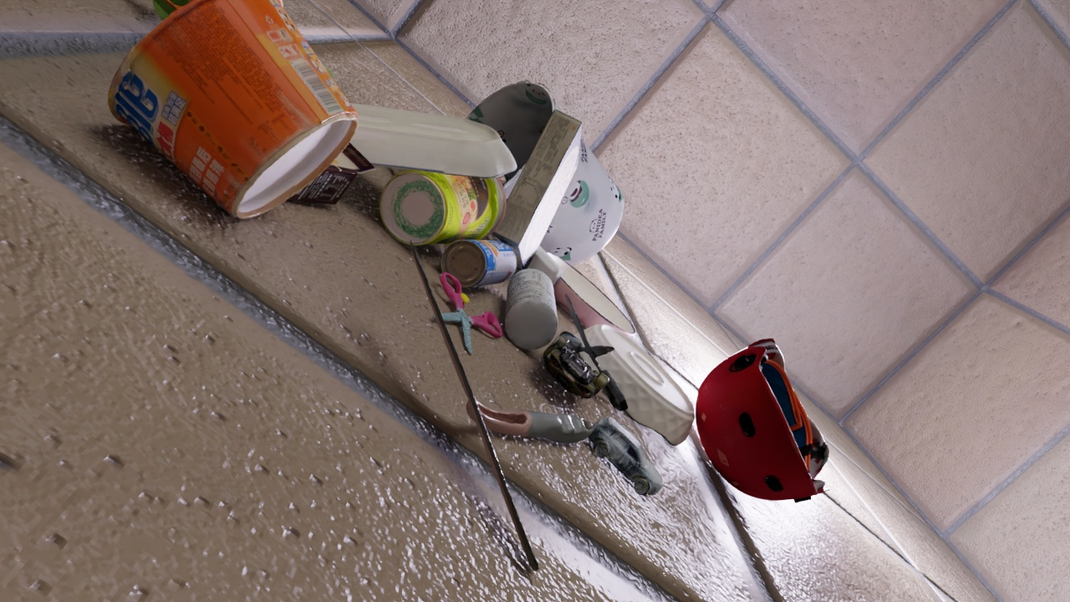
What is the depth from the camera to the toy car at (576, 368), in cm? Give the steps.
Opposite edges: (551, 343), (599, 391)
True size across the view ≈ 7.4 cm
Apparent size = √((599 − 551)² + (391 − 343)²) = 68 px
Focal length ≈ 770 px
Distance = focal length × true size / apparent size = 770 × 7.4 / 68 = 83.8 cm
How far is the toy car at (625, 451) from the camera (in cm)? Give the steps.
Opposite edges: (592, 425), (661, 488)
True size across the view ≈ 9.1 cm
Apparent size = √((661 − 592)² + (488 − 425)²) = 93 px
Distance = focal length × true size / apparent size = 770 × 9.1 / 93 = 75.3 cm
